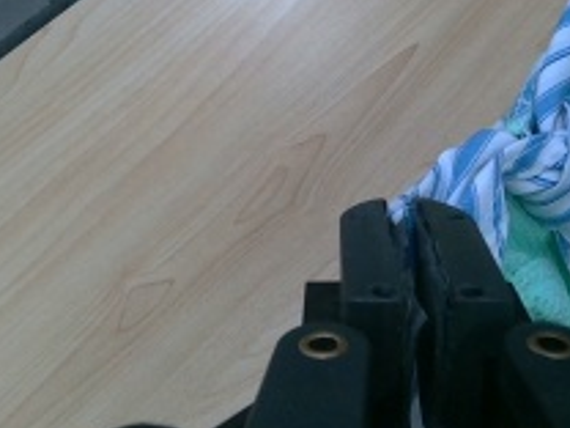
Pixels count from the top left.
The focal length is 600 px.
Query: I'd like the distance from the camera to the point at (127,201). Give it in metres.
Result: 0.295 metres.
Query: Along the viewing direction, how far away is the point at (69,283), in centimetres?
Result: 28.0 centimetres.
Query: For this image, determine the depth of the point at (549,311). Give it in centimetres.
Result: 12.6 centimetres.
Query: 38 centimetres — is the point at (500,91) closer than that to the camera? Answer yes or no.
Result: Yes.
